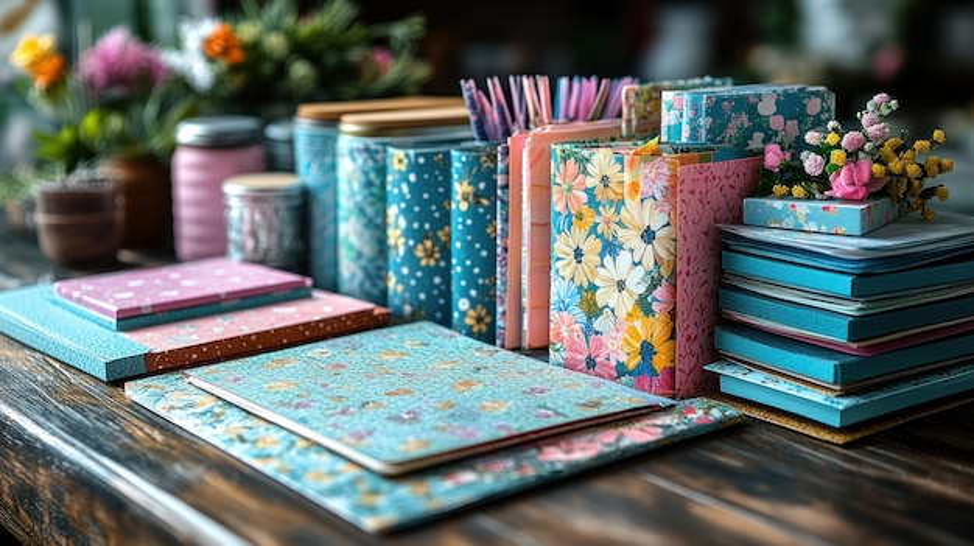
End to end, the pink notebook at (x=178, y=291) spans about 154 millimeters.
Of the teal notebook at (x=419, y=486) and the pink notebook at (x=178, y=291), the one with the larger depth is the pink notebook.
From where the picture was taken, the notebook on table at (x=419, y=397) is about 945 millimeters away.
